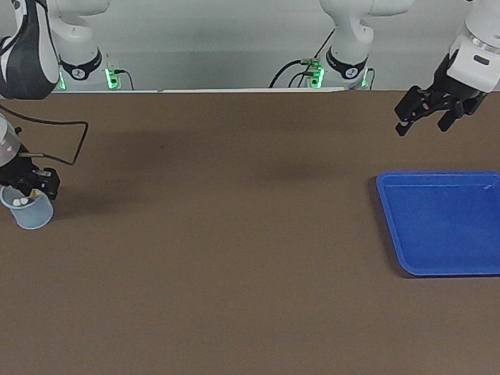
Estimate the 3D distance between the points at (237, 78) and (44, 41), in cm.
142.1
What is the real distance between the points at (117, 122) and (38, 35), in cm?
49.9
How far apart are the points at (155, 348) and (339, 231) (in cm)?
46.7
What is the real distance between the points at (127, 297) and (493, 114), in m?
1.07
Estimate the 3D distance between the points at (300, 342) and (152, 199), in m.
0.45
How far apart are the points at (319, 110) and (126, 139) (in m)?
0.53
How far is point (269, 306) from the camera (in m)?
0.89
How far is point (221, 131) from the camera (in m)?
1.17
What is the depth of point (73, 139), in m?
1.14
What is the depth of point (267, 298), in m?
0.90
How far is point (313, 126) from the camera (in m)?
1.17
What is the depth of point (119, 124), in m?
1.17
